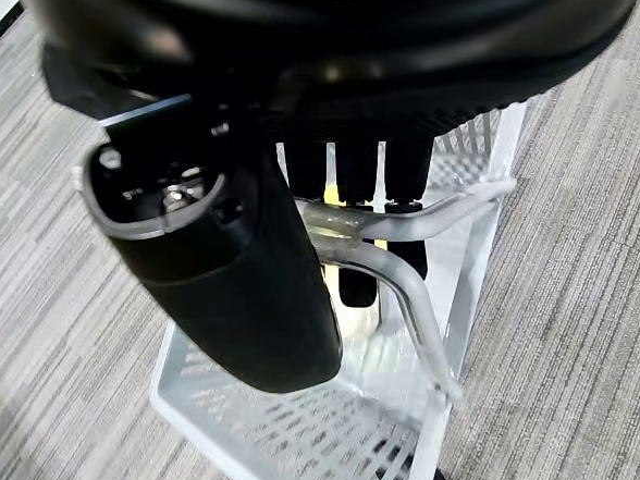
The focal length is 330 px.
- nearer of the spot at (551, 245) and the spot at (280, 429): the spot at (280, 429)
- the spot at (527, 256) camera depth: 22.8 inches
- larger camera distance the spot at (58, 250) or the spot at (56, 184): the spot at (56, 184)
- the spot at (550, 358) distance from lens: 20.1 inches
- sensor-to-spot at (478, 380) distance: 21.0 inches
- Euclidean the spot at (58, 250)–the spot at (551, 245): 54.0 inches
